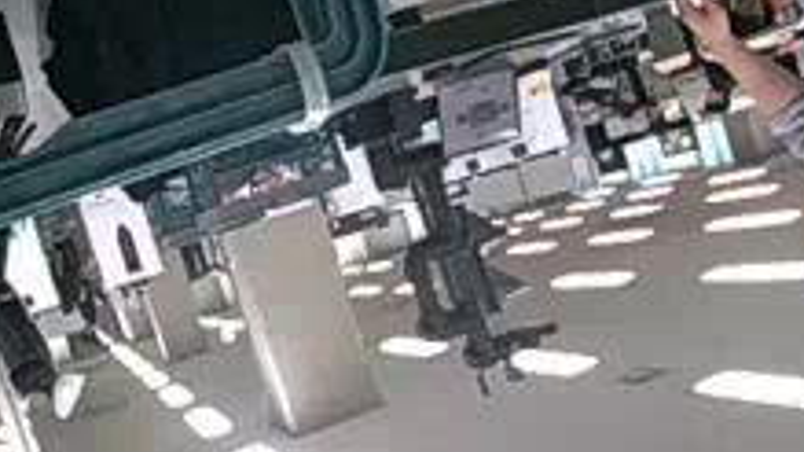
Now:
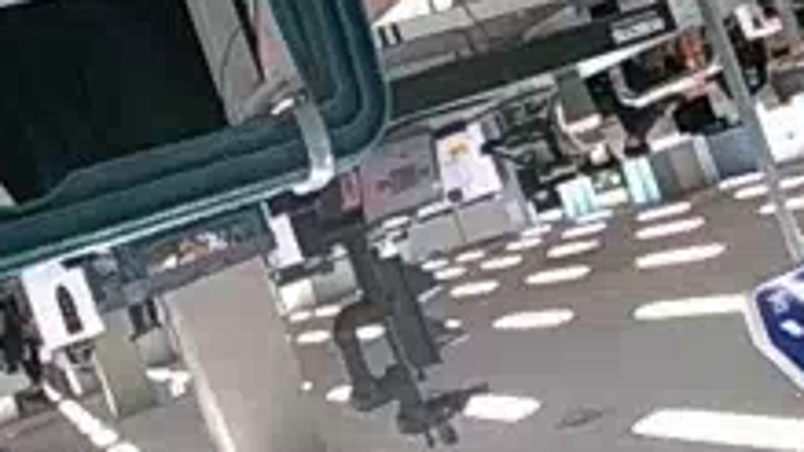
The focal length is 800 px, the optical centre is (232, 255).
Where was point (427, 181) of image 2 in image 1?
[506, 119]
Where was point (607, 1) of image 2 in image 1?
out of view
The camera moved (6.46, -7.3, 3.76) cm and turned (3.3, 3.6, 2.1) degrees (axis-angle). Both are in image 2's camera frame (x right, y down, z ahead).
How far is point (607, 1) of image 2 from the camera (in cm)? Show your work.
Same point in image 1: out of view, so can't triangulate
Estimated depth ≈ 213.5 cm
